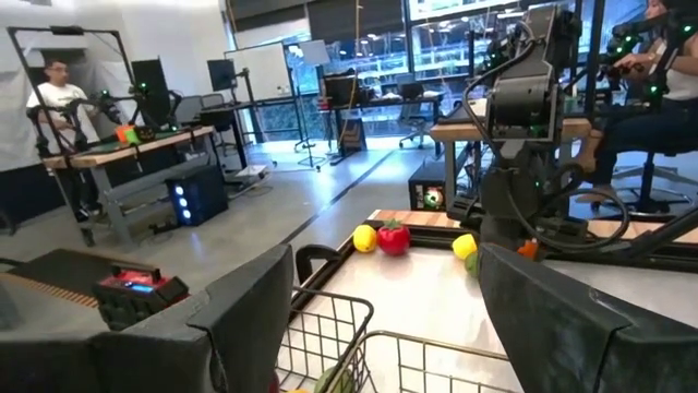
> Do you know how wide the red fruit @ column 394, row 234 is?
6.7cm
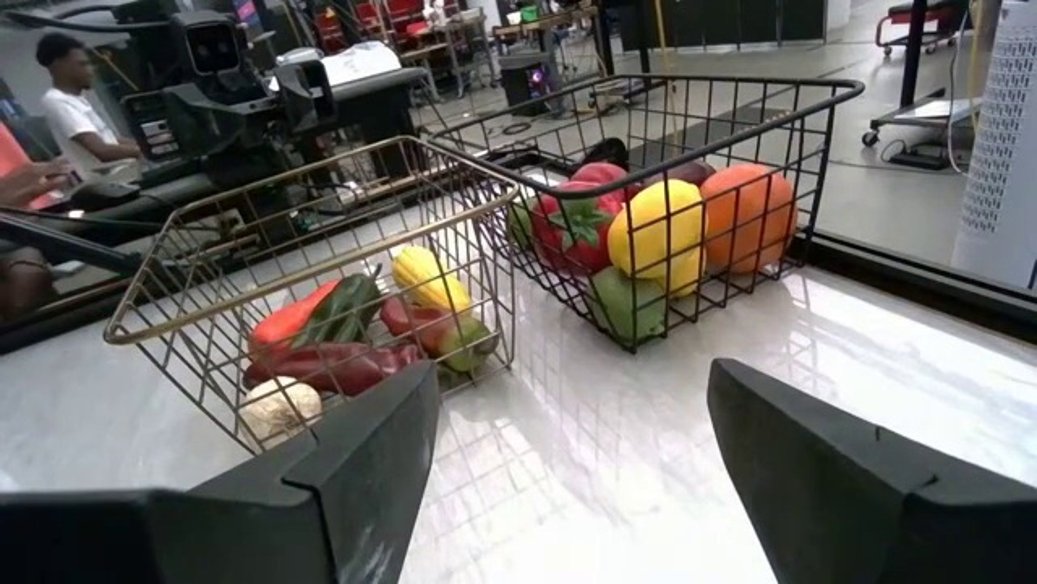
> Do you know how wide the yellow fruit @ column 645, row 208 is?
4.8cm
